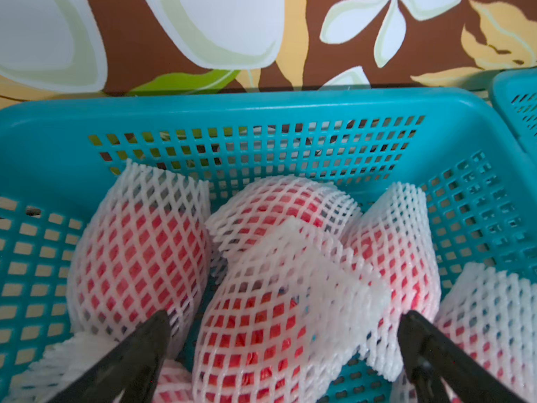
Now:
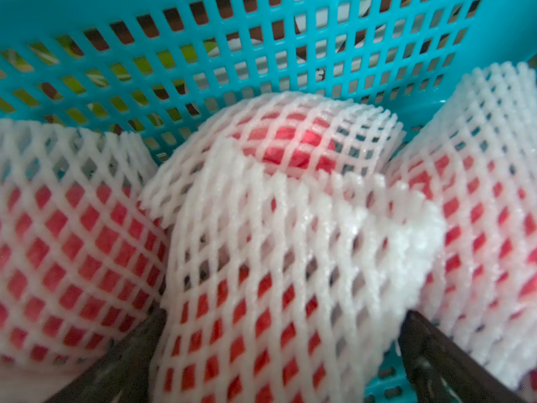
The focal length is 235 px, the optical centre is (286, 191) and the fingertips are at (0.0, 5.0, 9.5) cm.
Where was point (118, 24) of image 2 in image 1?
[212, 128]
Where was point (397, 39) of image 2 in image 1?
[362, 154]
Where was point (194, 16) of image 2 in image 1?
[253, 131]
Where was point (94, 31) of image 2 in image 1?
[198, 129]
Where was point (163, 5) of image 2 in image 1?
[239, 124]
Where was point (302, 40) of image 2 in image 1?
[308, 148]
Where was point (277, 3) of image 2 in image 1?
[299, 131]
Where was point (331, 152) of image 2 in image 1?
[321, 216]
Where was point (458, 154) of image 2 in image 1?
[385, 231]
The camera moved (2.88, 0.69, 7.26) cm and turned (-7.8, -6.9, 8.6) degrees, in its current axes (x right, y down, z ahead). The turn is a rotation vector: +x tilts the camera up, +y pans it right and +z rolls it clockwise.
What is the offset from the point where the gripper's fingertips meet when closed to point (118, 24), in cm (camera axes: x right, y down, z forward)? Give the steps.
In image 1: (212, 128)
Lens distortion: small
With the camera's turn undone = (212, 128) rotated by (7.8, 6.9, -8.6) degrees = (229, 105)
Parallax in x = 229 − 118 = 111 px
Pixels from centre = 229 − 286 = -57 px
Depth = (focal length × move right − pixels from centre × move ahead) / parallax = (235 × 2.88 − (-57) × 7.26) / 111 = (676.8 − (-413.82)) / 111 = 1090.62 / 111 = 9.8 cm
Right of the camera ≈ -7.1 cm
Down from the camera ≈ -6.6 cm
From the fingertips = (right, down, depth) − fingertips = (-7.1, -6.6, 9.8) − (0.0, 5.0, 9.5) = (-7.1, -11.6, 0.3) cm
Would closing now pinch that exact spot? no
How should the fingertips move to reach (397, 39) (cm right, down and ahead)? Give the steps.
In image 1: (362, 154)
Lens distortion: small, but non-square pixels can throw off triangulation
Estimated depth ≈ 12.8 cm
Right of the camera ≈ 6.1 cm
Down from the camera ≈ -7.7 cm
From the fingertips = (right, down, depth) − fingertips = (6.1, -7.7, 12.8) − (0.0, 5.0, 9.5) = (6.1, -12.7, 3.3) cm
Would closing now pinch that exact spot? no
